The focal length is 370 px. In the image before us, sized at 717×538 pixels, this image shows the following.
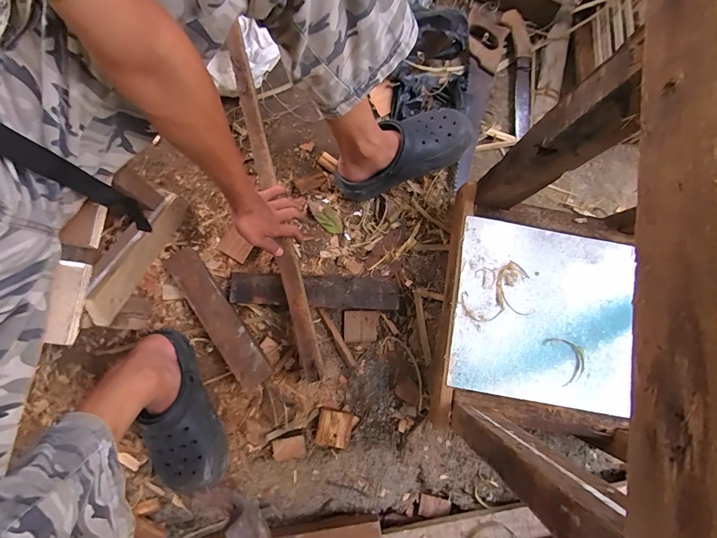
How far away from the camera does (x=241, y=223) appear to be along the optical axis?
1.864 feet

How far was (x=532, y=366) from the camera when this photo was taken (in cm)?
59.7

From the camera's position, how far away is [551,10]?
805mm

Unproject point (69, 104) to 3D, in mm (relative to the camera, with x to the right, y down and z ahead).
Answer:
(-273, -155, 348)

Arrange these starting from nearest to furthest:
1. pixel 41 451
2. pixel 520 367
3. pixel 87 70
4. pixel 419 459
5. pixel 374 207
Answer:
pixel 87 70 → pixel 41 451 → pixel 520 367 → pixel 419 459 → pixel 374 207

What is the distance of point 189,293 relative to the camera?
667mm

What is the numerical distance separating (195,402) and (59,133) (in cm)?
44.0

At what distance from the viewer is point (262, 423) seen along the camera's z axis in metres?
0.68

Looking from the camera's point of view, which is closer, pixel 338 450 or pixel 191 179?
pixel 338 450

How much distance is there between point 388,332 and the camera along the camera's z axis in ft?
2.40

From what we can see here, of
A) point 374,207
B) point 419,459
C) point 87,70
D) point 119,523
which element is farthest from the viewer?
point 374,207

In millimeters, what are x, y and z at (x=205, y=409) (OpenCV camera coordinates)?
(-261, 239, 630)

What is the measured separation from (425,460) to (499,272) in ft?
1.21

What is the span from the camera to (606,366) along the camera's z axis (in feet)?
1.97

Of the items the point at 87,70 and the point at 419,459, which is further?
the point at 419,459

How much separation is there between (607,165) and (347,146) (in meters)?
0.58

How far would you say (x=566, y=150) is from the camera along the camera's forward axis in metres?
0.42

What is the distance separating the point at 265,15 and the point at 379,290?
46.5 centimetres

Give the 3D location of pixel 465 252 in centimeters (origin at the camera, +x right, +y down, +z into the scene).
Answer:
(18.0, -2.7, 62.3)

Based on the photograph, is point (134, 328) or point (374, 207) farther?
point (374, 207)

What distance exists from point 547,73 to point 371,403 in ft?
2.63

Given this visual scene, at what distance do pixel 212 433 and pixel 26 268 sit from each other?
38.1 centimetres

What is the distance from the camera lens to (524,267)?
0.62 meters
